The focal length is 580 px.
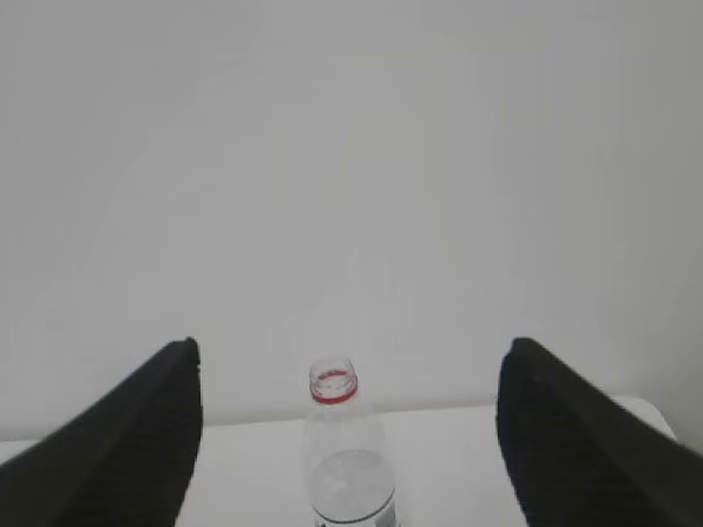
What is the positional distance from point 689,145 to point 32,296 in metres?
0.555

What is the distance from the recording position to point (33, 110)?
0.429m

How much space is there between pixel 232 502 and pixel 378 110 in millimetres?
350

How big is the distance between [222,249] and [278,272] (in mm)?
52

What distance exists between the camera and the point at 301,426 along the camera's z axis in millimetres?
580

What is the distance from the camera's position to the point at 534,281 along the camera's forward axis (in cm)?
50.4

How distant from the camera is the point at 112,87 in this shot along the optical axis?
0.419 m

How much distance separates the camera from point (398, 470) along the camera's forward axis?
520 millimetres

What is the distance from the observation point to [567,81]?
412mm

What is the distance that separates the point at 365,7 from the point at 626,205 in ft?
0.846

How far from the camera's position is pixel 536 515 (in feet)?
0.325

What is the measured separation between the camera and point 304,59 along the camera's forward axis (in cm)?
40.6

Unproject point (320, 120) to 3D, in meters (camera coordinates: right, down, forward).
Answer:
(-0.023, -0.107, 0.429)

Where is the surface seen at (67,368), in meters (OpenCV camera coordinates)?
(-0.271, 0.100, 0.562)

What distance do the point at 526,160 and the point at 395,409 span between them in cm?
28.0

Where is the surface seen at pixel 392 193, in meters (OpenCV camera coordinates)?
(0.033, -0.056, 0.462)

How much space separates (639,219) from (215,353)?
1.274ft

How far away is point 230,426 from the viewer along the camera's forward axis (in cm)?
58.6
